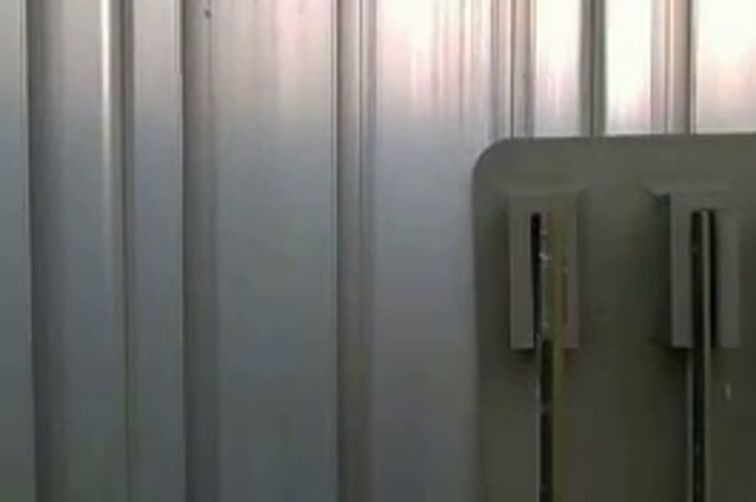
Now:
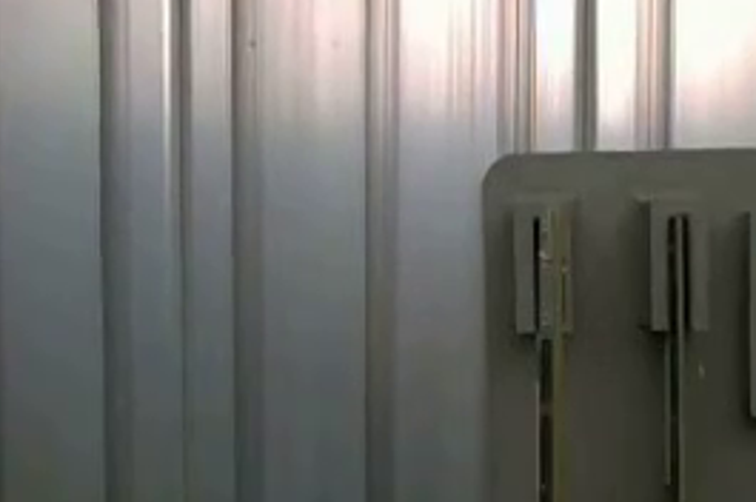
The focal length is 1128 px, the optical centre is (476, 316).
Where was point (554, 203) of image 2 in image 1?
[557, 197]
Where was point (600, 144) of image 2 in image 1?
[610, 127]
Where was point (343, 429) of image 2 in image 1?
[311, 459]
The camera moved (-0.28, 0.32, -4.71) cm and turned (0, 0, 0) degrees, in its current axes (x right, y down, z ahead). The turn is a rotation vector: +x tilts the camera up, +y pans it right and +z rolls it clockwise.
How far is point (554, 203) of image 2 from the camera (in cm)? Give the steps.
Same point in image 1: (557, 197)
Lens distortion: small
With the camera's turn undone = (557, 197) rotated by (0, 0, 0) degrees = (557, 197)
Disparity in y = 197 - 203 = -6 px, too small to triangulate
Estimated depth ≈ 30.2 cm
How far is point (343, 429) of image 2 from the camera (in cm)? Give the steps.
Same point in image 1: (311, 459)
Lens distortion: small
With the camera's turn undone = (311, 459) rotated by (0, 0, 0) degrees = (311, 459)
Disparity in x = 311 - 343 = -32 px
Pixels from centre = 311 - 476 = -165 px
Depth = (focal length × move right - pixels from centre × move ahead) / disparity = (1128 × (-0.28) - (-165) × (-4.71)) / (-32) = (-315.84 - 777.15) / (-32) = -1092.99 / (-32) = 34.2 cm
